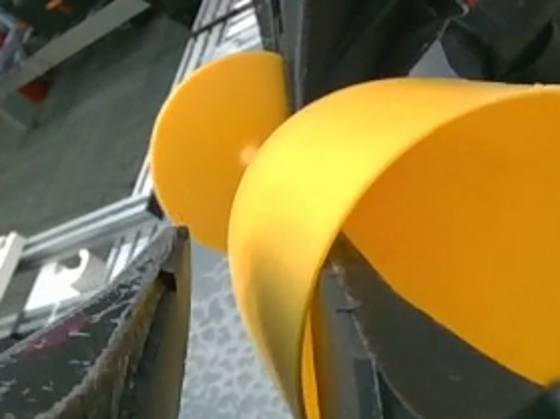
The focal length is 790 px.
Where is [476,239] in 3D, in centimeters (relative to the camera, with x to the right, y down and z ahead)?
(4.4, 0.6, 18.0)

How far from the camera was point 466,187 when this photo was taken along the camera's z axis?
0.575ft

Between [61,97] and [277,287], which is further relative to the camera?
[61,97]

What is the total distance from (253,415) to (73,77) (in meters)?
3.536

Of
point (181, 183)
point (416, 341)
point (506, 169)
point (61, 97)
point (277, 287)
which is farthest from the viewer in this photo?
point (61, 97)

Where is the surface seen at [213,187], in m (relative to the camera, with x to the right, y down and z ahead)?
(-0.023, -0.008, 0.274)

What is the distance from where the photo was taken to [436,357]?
85 mm

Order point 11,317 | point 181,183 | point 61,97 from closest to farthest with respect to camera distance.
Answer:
point 181,183, point 11,317, point 61,97

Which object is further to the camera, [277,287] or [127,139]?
[127,139]

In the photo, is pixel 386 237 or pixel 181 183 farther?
pixel 181 183

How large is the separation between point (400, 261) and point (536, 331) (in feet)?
0.108

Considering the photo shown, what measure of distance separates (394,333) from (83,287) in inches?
32.80

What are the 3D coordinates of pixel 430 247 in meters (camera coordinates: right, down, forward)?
(0.034, 0.008, 0.181)

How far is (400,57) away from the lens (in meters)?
0.291

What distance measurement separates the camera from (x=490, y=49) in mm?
492

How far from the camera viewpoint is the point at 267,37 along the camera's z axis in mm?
284

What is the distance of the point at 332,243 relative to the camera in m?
0.124

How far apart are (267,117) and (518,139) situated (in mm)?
126

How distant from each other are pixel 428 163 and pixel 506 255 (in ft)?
0.091

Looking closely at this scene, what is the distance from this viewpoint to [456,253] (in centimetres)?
18.1

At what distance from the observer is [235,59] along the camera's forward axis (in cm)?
27.1

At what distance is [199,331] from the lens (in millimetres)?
726

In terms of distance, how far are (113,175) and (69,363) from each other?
2.908 m
